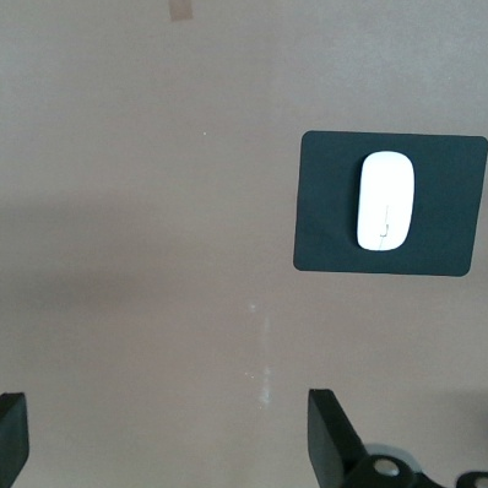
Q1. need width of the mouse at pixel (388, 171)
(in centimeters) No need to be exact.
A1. Around 6 cm.

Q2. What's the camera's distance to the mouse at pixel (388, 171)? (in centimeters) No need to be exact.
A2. Around 52 cm.

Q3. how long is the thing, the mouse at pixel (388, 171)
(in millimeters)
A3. Around 111 mm.

